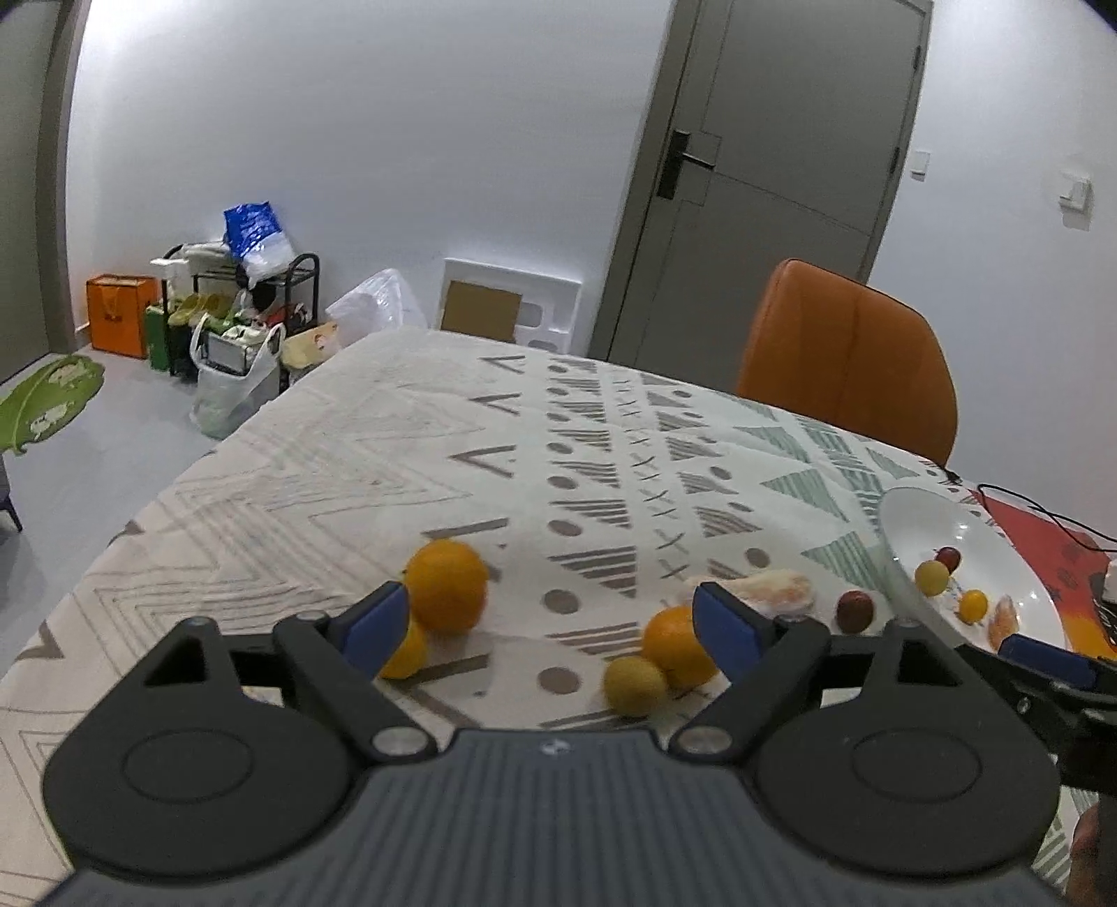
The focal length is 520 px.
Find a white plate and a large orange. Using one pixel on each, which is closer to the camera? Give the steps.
White plate: at (921, 521), depth ≈ 35.6 cm
Large orange: at (447, 574), depth ≈ 20.7 cm
Compare the depths: 20.7 < 35.6
Answer: large orange
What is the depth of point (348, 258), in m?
1.624
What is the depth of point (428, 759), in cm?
5.7
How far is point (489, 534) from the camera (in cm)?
27.1
